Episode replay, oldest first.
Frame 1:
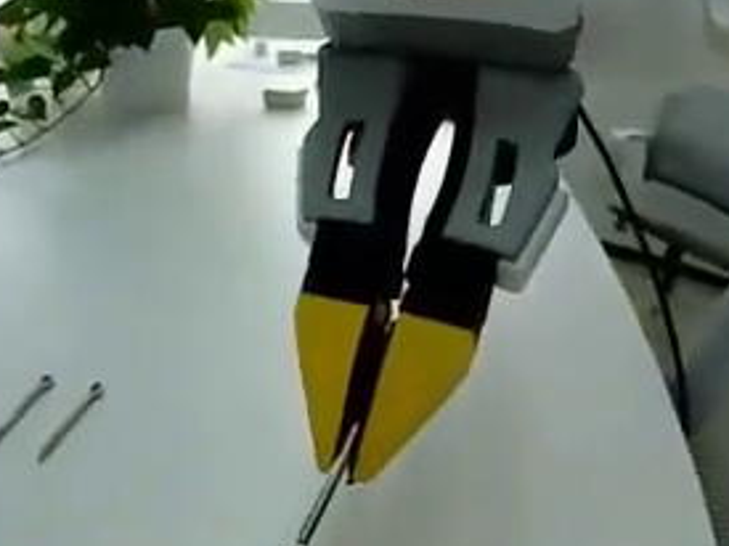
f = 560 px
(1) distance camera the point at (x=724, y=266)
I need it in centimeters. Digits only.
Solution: 143.5
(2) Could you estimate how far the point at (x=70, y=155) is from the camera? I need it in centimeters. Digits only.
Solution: 57.8
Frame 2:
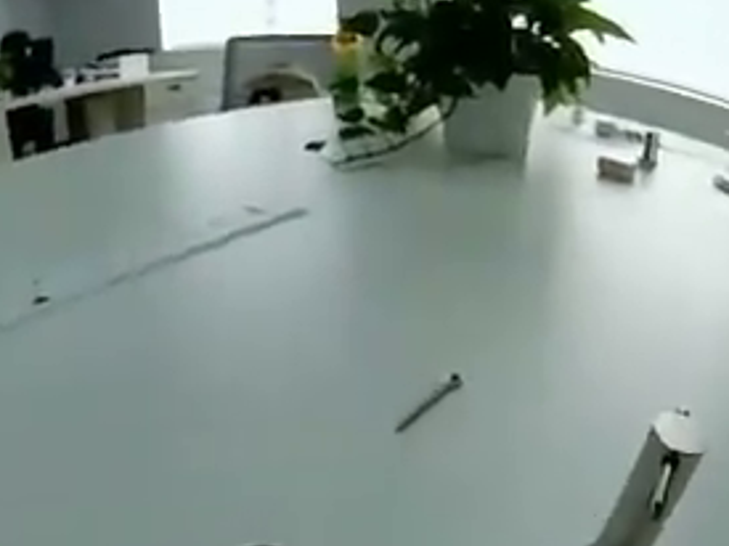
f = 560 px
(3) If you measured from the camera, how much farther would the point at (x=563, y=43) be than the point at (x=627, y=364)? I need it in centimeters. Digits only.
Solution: 43.2
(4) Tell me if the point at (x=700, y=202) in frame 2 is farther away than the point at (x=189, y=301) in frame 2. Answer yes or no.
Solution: yes
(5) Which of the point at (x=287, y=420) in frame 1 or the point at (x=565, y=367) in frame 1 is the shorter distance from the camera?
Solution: point at (x=287, y=420) in frame 1
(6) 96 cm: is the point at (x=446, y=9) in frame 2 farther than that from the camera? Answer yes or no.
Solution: no
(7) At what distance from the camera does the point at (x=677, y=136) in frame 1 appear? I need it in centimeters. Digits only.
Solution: 177.5
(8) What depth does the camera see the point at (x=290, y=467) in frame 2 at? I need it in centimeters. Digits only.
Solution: 21.4
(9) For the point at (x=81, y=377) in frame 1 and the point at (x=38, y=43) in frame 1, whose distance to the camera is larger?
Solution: point at (x=38, y=43) in frame 1
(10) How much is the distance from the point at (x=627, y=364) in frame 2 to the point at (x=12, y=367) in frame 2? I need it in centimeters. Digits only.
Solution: 35.4
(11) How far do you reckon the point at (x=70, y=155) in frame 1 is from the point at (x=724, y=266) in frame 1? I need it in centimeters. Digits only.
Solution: 166.4
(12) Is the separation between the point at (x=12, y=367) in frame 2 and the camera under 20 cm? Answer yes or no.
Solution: no
